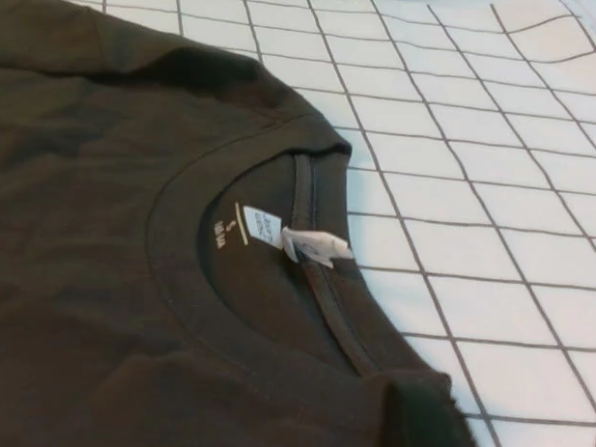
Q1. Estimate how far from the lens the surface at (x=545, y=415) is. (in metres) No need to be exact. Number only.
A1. 0.36

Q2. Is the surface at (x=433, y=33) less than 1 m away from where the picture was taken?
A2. Yes.

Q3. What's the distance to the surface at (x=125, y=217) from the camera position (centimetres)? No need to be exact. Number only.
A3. 38

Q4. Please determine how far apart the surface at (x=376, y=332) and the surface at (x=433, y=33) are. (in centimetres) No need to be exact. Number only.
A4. 34

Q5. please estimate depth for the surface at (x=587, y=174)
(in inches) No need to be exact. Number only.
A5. 20

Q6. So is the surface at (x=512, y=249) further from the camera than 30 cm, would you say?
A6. Yes.

